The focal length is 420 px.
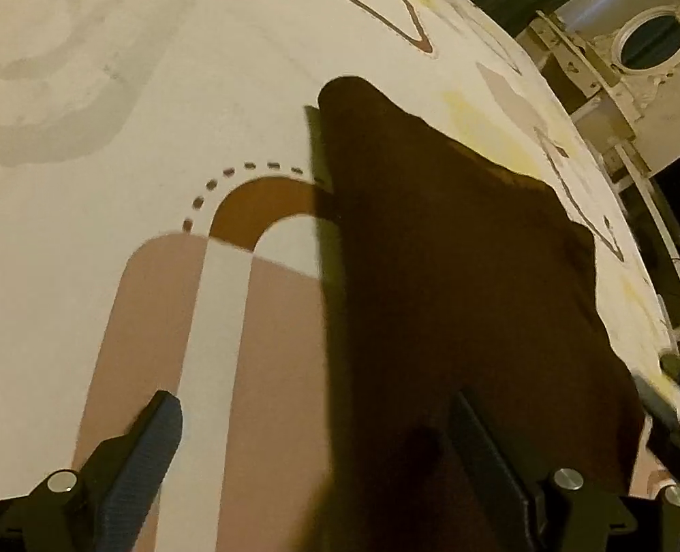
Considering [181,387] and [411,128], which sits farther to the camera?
[411,128]

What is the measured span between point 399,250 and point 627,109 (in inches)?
104.58

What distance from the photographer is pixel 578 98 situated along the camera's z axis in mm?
1962

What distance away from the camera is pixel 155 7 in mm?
201

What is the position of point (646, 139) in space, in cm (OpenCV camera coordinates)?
(180.1, -80.0, 185.7)

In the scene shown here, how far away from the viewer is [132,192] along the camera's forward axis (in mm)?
140

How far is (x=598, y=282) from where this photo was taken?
45.1 cm

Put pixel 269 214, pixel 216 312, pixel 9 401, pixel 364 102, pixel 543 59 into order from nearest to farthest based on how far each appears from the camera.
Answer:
pixel 9 401 < pixel 216 312 < pixel 269 214 < pixel 364 102 < pixel 543 59

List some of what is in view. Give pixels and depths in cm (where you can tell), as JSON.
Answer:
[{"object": "oval mirror", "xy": [652, 41]}, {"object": "dark brown garment", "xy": [454, 307], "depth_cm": 15.9}, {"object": "patterned bed sheet", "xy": [5, 252], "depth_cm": 10.0}]

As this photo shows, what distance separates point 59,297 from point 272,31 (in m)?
0.245

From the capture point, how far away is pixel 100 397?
102 mm

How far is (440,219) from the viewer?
0.605ft

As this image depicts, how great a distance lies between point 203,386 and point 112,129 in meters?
0.111

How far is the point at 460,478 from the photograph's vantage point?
0.412ft

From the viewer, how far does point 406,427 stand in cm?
13.1

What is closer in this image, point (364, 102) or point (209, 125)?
point (209, 125)

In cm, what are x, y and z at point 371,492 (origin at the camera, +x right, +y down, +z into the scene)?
(1.1, 7.3, 12.7)

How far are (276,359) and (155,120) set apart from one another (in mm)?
116
